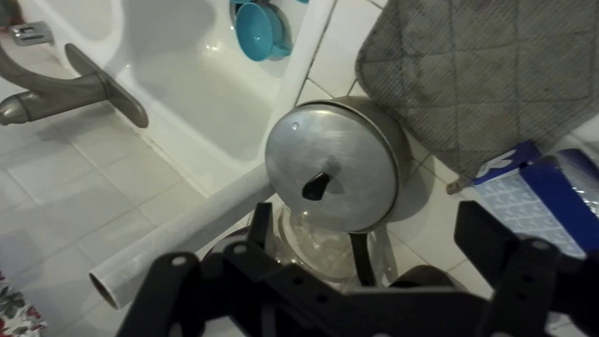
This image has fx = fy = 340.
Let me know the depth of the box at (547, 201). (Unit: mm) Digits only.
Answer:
261
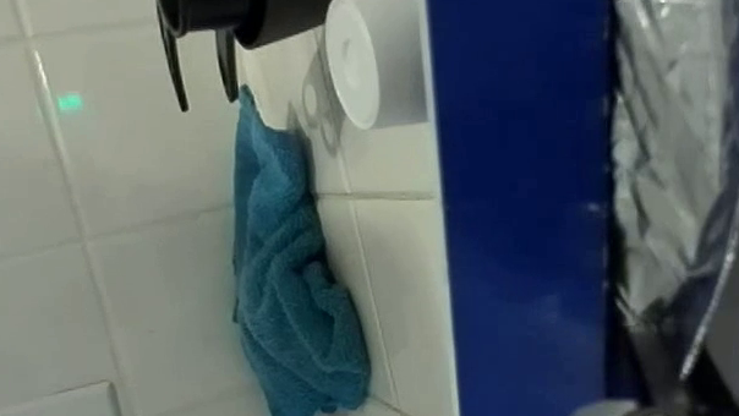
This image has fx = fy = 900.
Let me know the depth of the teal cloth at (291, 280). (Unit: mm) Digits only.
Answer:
496
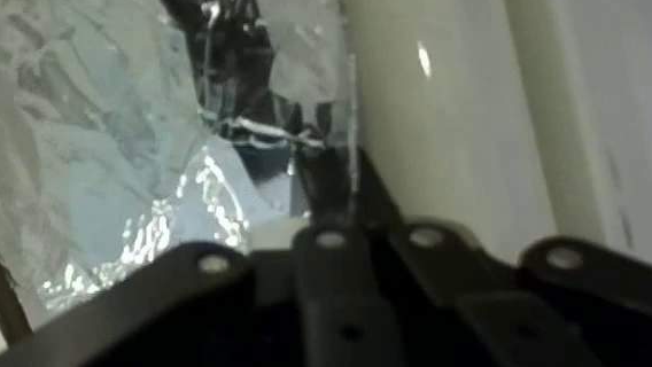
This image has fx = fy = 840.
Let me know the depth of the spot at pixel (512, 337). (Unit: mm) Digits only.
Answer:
104
